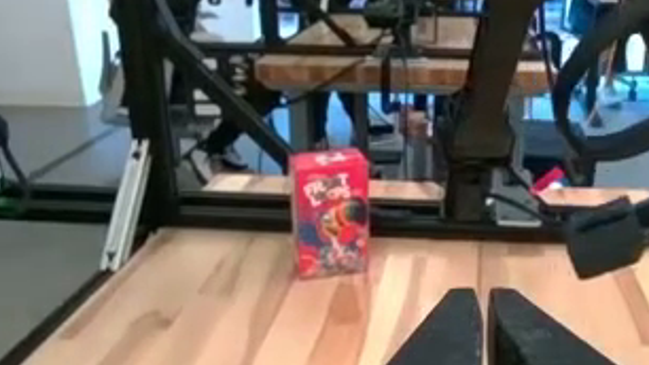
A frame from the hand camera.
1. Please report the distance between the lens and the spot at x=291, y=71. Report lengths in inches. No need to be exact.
Approximately 69 inches
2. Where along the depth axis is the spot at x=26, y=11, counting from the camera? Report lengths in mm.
Approximately 4058 millimeters
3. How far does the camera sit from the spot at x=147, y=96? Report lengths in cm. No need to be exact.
Approximately 80 centimeters
